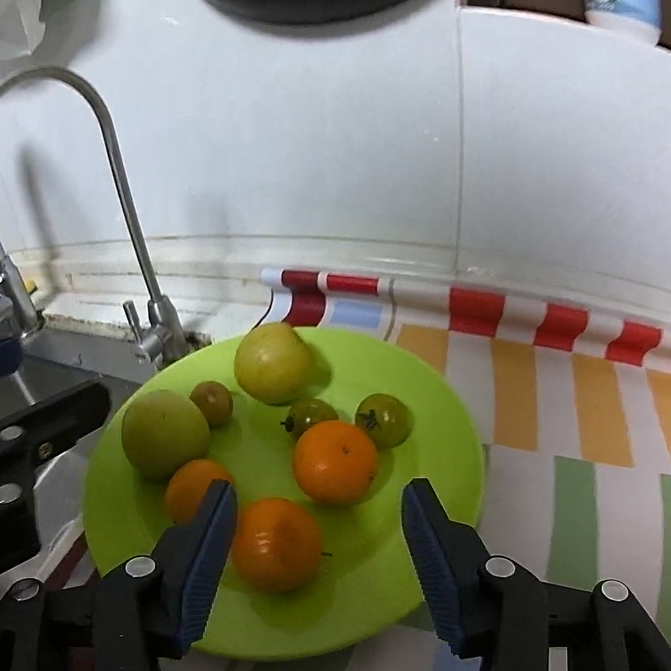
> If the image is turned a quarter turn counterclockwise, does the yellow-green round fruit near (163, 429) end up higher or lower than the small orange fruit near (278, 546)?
Lower
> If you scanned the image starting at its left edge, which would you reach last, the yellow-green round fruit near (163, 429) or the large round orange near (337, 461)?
The large round orange
